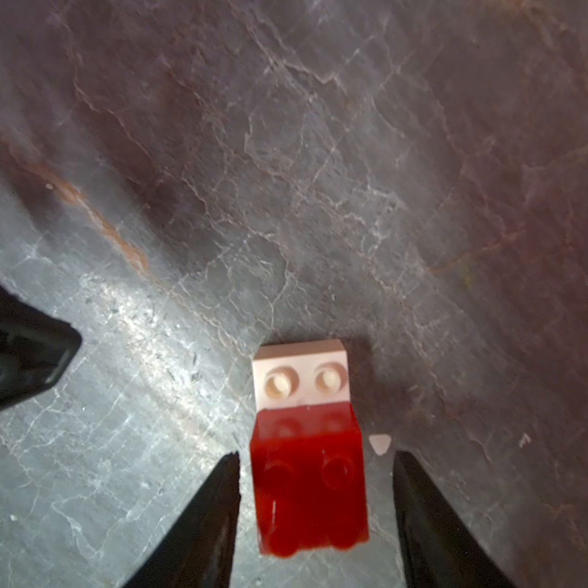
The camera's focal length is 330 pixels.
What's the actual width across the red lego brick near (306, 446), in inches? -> approximately 1.2 inches
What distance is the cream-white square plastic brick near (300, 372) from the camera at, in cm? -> approximately 10.9 centimetres
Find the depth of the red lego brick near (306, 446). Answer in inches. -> approximately 3.6 inches
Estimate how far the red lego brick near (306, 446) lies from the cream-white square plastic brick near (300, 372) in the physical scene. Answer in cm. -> approximately 2.3 centimetres
